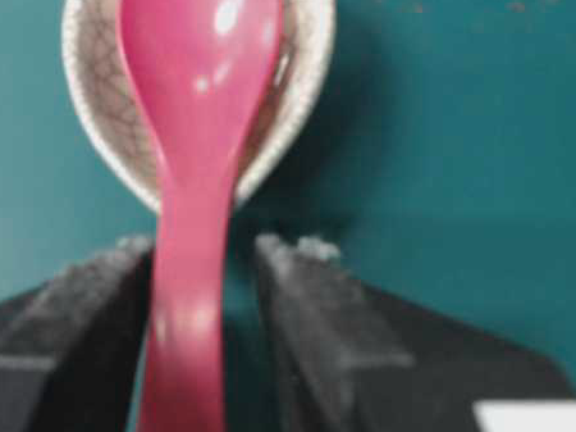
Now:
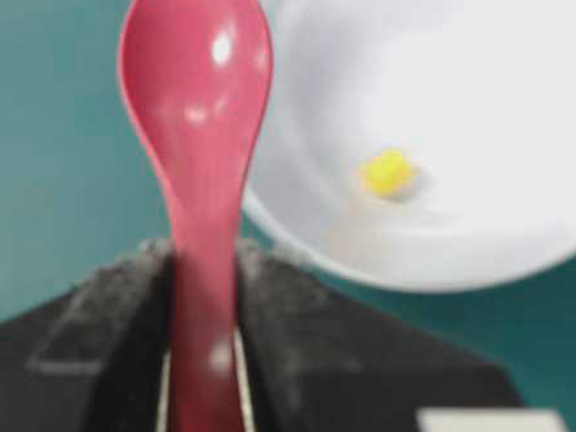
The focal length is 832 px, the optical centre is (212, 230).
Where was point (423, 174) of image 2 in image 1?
out of view
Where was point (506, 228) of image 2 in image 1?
out of view
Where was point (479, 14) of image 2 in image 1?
out of view
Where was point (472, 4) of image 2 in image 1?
out of view
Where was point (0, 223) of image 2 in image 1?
out of view
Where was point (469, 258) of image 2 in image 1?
out of view
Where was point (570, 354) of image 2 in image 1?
out of view
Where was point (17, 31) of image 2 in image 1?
out of view
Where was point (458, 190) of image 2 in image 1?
out of view
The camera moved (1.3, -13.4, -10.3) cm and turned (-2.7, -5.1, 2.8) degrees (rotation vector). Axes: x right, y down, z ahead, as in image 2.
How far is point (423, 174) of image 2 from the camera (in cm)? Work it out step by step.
Match in image 1: out of view, so can't triangulate
Depth by eye ≈ 34.3 cm
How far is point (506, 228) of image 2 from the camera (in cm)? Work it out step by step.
Match in image 1: out of view, so can't triangulate
Depth by eye ≈ 30.9 cm
